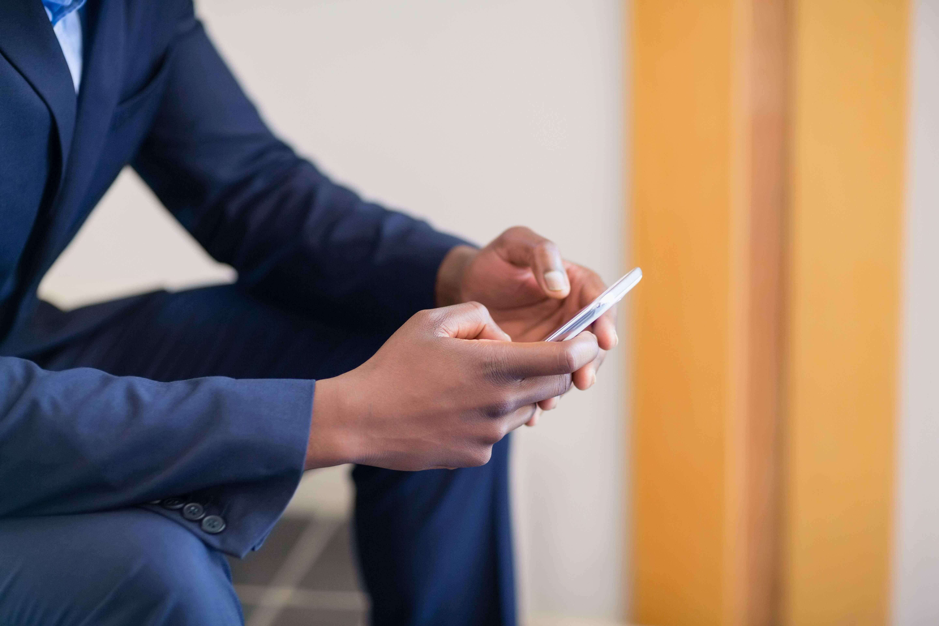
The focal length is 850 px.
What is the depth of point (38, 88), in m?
0.56
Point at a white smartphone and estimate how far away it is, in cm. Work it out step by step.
Location: (596, 307)
Endpoints: (546, 341), (641, 271)
Apparent size = sqrt((641 - 546)**2 + (341 - 271)**2) = 118 px
Actual size ~ 7.2 cm
Depth = focal length * actual size / apparent size = 850 * 7.2 / 118 = 51.9 cm
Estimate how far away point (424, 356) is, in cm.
48.5
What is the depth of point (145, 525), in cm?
47.2
